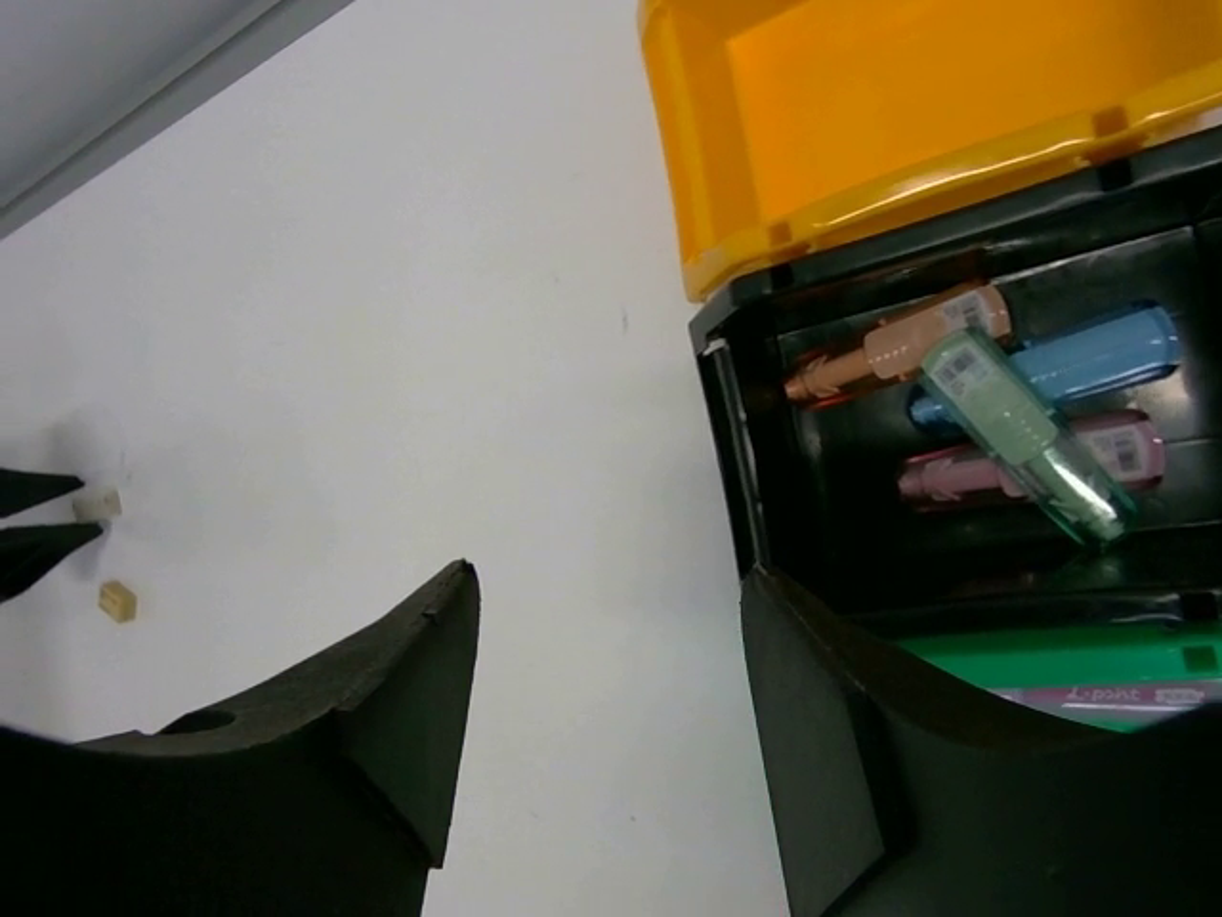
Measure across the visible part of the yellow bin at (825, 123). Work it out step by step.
Actual size ≈ 15.6 cm
Edges: (665, 150), (1135, 150)
Apparent size = 1135 − 665 = 470 px
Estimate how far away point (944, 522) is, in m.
0.286
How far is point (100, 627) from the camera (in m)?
0.639
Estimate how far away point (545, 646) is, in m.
0.394
